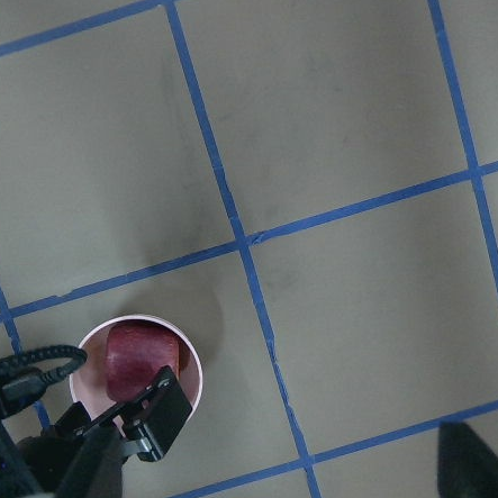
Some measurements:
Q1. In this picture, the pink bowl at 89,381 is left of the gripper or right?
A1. Left

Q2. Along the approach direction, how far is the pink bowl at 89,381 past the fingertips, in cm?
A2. 32.2 centimetres

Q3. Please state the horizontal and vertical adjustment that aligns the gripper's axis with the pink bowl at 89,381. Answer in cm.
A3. Left: 15.4 centimetres, down: 10.2 centimetres

